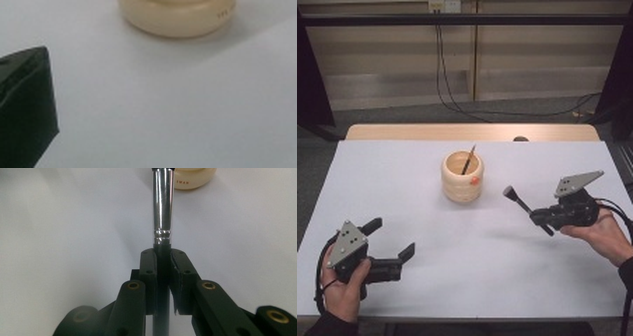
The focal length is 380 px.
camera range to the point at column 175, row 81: 268 millimetres
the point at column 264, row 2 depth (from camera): 356 millimetres
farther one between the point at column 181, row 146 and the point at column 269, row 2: the point at column 269, row 2
